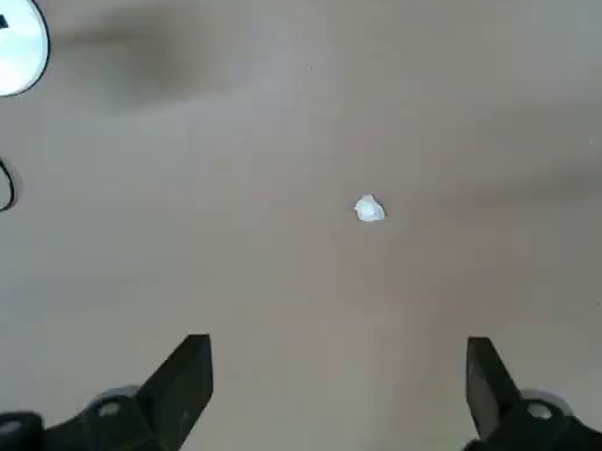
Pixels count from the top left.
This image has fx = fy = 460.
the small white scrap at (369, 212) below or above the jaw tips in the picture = above
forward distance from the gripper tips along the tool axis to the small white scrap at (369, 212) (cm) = 41.5
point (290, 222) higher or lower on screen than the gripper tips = higher
